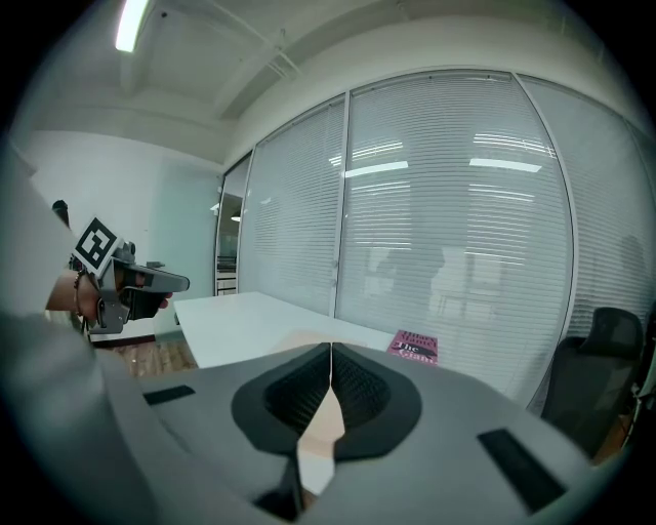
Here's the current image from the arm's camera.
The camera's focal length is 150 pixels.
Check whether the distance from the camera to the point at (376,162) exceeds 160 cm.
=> no
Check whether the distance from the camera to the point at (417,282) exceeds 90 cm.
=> no
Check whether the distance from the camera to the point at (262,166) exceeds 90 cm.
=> yes
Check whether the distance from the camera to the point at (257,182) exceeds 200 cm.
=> no
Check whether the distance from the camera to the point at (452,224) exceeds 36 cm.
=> yes
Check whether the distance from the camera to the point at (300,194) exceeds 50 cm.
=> yes
